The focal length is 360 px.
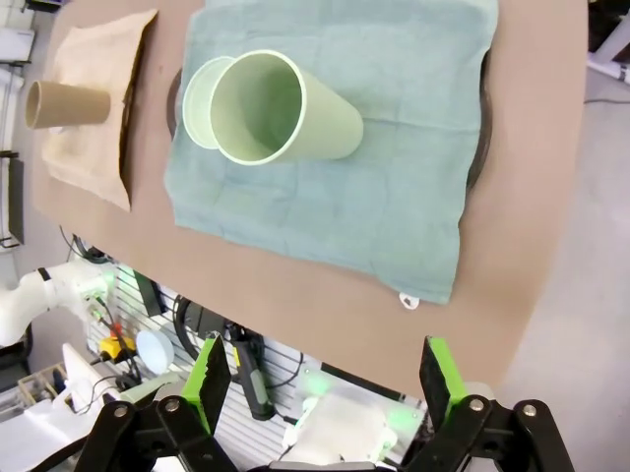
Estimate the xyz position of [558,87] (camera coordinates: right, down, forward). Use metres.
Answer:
(0.243, -0.159, 0.279)

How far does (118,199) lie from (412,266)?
20.49 inches

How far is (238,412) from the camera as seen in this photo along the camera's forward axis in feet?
2.49

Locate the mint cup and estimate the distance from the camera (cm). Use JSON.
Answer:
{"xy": [275, 109], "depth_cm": 32.5}

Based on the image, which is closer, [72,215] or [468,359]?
[468,359]

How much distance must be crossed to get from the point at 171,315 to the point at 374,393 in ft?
1.65

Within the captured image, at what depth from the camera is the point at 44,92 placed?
0.41 m

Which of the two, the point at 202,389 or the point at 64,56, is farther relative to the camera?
the point at 64,56

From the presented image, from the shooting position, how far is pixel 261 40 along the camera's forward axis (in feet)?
1.33

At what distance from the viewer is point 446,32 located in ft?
1.03

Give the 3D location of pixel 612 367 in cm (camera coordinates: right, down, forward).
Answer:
(107.1, 44.9, 92.9)

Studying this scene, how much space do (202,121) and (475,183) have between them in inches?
12.95

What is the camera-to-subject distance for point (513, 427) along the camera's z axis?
83 mm

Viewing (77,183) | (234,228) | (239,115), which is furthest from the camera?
(77,183)

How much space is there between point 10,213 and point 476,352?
4.63 m

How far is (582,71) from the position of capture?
0.26 metres

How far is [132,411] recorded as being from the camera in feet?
0.28

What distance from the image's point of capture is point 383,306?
0.41 metres
